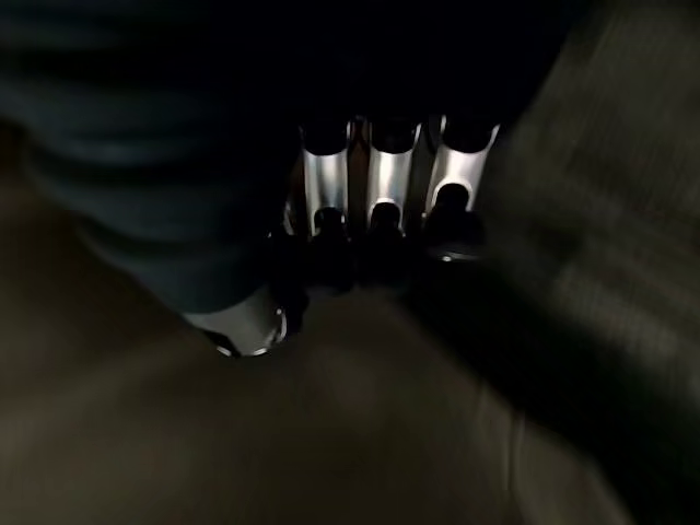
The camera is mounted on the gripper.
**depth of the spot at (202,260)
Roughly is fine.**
about 4 inches

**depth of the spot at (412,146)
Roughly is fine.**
about 5 inches

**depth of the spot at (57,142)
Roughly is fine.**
about 3 inches

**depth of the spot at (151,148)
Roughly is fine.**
about 3 inches

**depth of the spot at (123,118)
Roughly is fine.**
about 3 inches

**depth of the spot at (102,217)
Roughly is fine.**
about 3 inches

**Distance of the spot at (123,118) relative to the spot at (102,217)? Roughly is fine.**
about 1 inch

